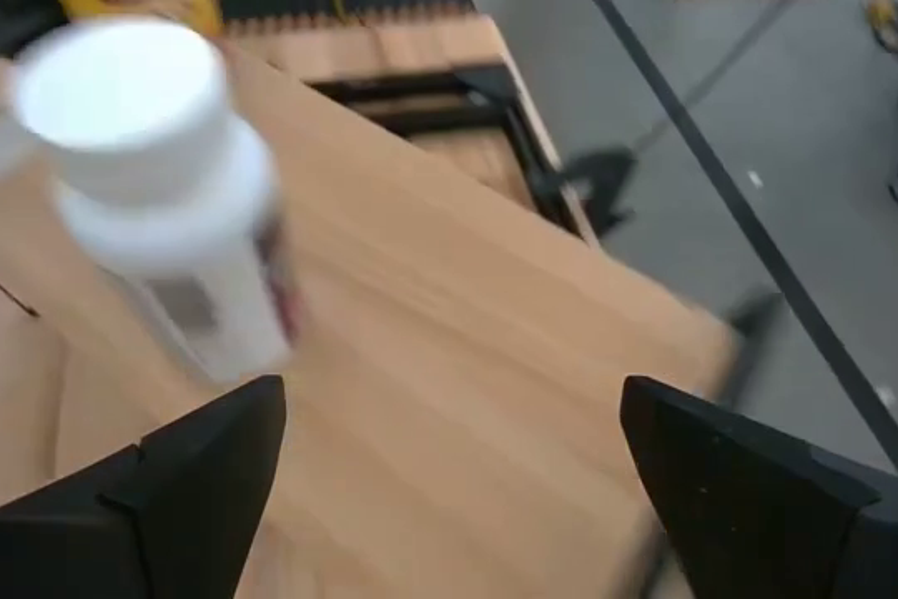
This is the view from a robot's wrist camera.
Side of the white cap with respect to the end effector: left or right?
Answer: left
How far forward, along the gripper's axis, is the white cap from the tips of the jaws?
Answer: approx. 4.7 cm
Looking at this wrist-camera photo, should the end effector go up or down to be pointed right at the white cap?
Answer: up
